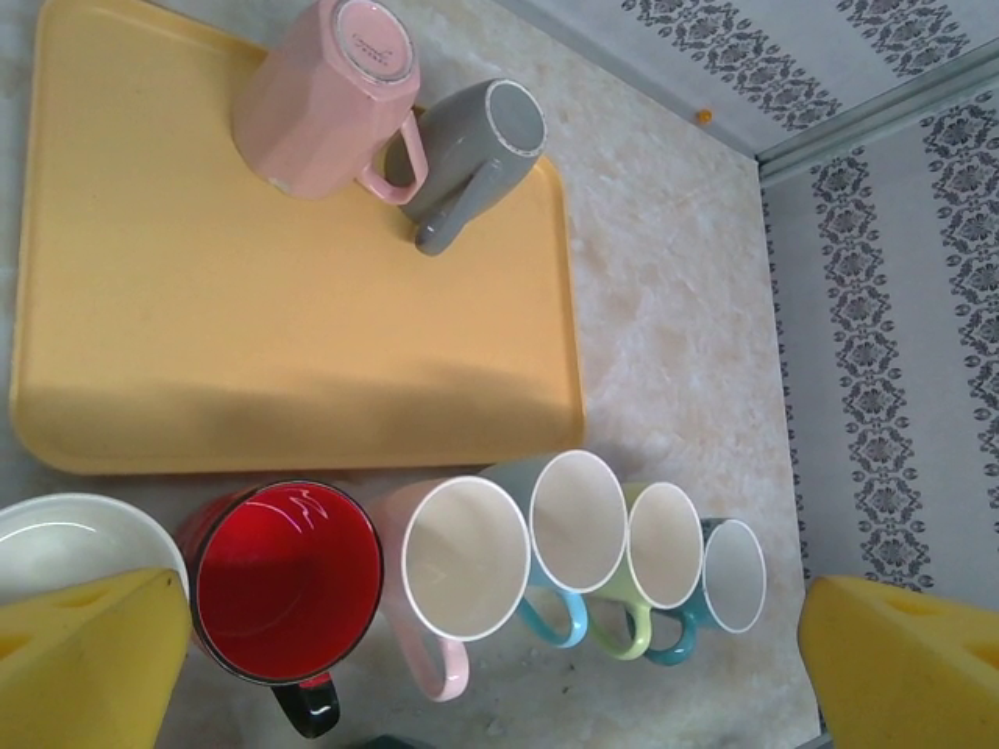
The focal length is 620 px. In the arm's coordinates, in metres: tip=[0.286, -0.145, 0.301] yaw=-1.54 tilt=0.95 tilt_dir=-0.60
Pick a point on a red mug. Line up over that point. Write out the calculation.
Red mug: at (283, 557)
Where the gripper would land: (132, 560)
Gap right in the image ~ 0.074 m
Gap up in the image ~ 0.002 m
Image right, in the arm's axes = (cos(yaw), sin(yaw)) = (cos(-1.54), sin(-1.54)) = (0.031, -1.000)
Image up, in the arm's axes = (-sin(yaw), cos(yaw)) = (1.000, 0.031)
Move = gap right * image right + gap up * image up = 0.074 * (0.031, -1.000) + 0.002 * (1.000, 0.031) = (0.004, -0.074) m
Goal = tip + move = (0.286, -0.145) + (0.004, -0.074) = (0.290, -0.219) m
Length of the move = sqrt(0.004**2 + (-0.074)**2) = 0.074 m
Lined up already (within 0.02 m)? 0.074 >= 0.02, so no
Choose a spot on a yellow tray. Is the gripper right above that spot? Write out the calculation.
Yellow tray: at (216, 323)
Where the gripper would land: (132, 560)
Gap right in the image ~ 0.025 m
Gap up in the image ~ 0.131 m
Image right, in the arm's axes = (cos(yaw), sin(yaw)) = (cos(-1.54), sin(-1.54)) = (0.031, -1.000)
Image up, in the arm's axes = (-sin(yaw), cos(yaw)) = (1.000, 0.031)
Move = gap right * image right + gap up * image up = 0.025 * (0.031, -1.000) + 0.131 * (1.000, 0.031) = (0.132, -0.021) m
Goal = tip + move = (0.286, -0.145) + (0.132, -0.021) = (0.418, -0.166) m
Length of the move = sqrt(0.132**2 + (-0.021)**2) = 0.134 m
Lined up (within 0.02 m)? 0.134 >= 0.02, so no
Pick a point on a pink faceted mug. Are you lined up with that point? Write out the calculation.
Pink faceted mug: at (331, 94)
Where the gripper would land: (132, 560)
Gap right in the image ~ 0.041 m
Gap up in the image ~ 0.233 m
Image right, in the arm's axes = (cos(yaw), sin(yaw)) = (cos(-1.54), sin(-1.54)) = (0.031, -1.000)
Image up, in the arm's axes = (-sin(yaw), cos(yaw)) = (1.000, 0.031)
Move = gap right * image right + gap up * image up = 0.041 * (0.031, -1.000) + 0.233 * (1.000, 0.031) = (0.234, -0.034) m
Goal = tip + move = (0.286, -0.145) + (0.234, -0.034) = (0.520, -0.179) m
Length of the move = sqrt(0.234**2 + (-0.034)**2) = 0.236 m
Lined up (within 0.02 m)? 0.236 >= 0.02, so no
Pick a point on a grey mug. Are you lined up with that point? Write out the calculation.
Grey mug: at (484, 136)
Where the gripper would land: (132, 560)
Gap right in the image ~ 0.141 m
Gap up in the image ~ 0.253 m
Image right, in the arm's axes = (cos(yaw), sin(yaw)) = (cos(-1.54), sin(-1.54)) = (0.031, -1.000)
Image up, in the arm's axes = (-sin(yaw), cos(yaw)) = (1.000, 0.031)
Move = gap right * image right + gap up * image up = 0.141 * (0.031, -1.000) + 0.253 * (1.000, 0.031) = (0.257, -0.133) m
Goal = tip + move = (0.286, -0.145) + (0.257, -0.133) = (0.543, -0.278) m
Length of the move = sqrt(0.257**2 + (-0.133)**2) = 0.289 m
Lined up (within 0.02 m)? 0.289 >= 0.02, so no
